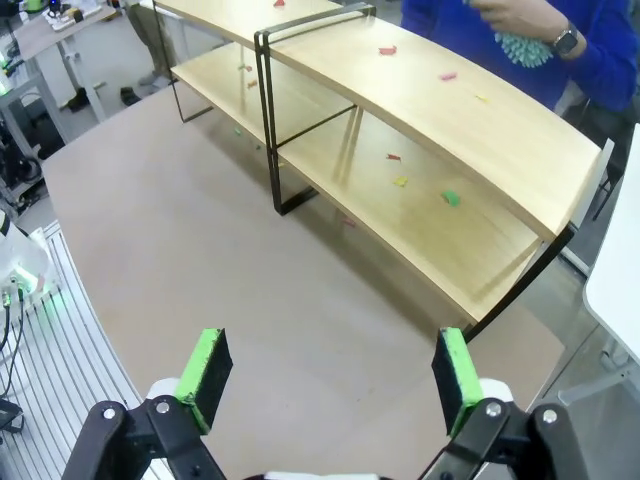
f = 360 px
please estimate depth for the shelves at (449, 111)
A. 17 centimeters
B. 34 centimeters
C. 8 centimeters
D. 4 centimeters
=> B
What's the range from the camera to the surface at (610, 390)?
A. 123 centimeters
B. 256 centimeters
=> A
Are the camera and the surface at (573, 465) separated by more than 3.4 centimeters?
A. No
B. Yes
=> B
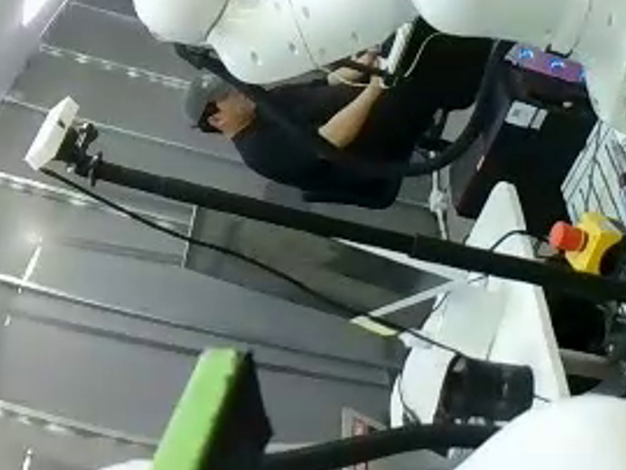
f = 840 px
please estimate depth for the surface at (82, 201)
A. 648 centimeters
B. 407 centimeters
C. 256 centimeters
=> B
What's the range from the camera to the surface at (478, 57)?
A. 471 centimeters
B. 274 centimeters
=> B
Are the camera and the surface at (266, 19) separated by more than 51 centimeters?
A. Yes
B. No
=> A
